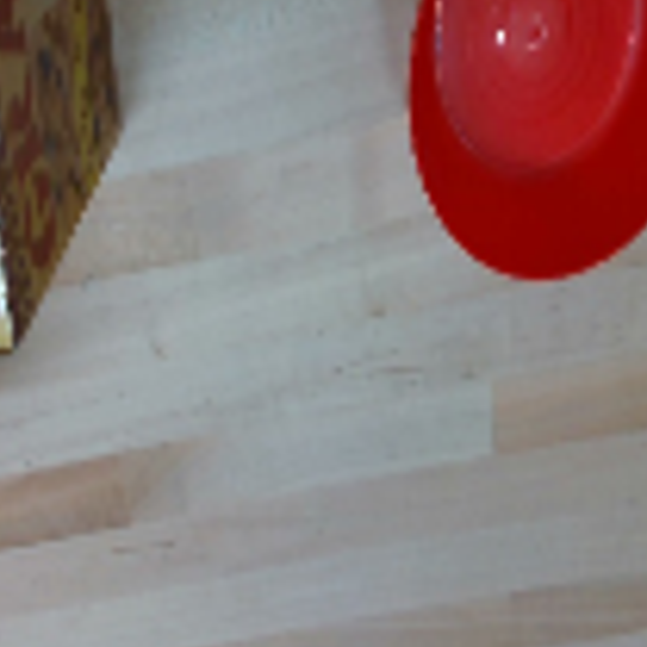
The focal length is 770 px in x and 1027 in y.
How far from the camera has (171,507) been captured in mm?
420

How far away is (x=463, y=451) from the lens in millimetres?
408

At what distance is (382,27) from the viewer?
326mm

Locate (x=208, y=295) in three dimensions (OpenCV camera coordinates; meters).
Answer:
(-0.056, -0.010, 0.373)

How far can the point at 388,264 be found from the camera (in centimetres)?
36.8

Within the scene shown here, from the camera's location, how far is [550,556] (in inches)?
17.11

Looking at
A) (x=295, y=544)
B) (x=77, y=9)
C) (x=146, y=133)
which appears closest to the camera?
(x=77, y=9)

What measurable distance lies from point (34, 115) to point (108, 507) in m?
0.233

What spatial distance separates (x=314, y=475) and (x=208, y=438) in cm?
5.8

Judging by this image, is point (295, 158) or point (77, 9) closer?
point (77, 9)

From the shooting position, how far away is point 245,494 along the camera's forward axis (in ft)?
1.372

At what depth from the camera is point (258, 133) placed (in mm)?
343

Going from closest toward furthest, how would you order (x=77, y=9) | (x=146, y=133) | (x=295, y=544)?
(x=77, y=9) < (x=146, y=133) < (x=295, y=544)

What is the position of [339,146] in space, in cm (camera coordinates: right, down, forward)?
(0.7, -6.0, 34.4)

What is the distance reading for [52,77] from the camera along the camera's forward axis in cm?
24.0

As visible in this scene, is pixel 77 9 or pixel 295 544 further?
pixel 295 544

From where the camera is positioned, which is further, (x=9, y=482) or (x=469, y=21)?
(x=9, y=482)

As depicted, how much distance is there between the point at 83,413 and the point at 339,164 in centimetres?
16.4

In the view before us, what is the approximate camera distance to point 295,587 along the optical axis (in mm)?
444

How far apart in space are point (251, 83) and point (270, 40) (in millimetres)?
17

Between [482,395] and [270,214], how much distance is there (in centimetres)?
13.1

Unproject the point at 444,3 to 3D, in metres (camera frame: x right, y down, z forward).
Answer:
(0.051, -0.100, 0.319)

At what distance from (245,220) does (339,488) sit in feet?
0.417
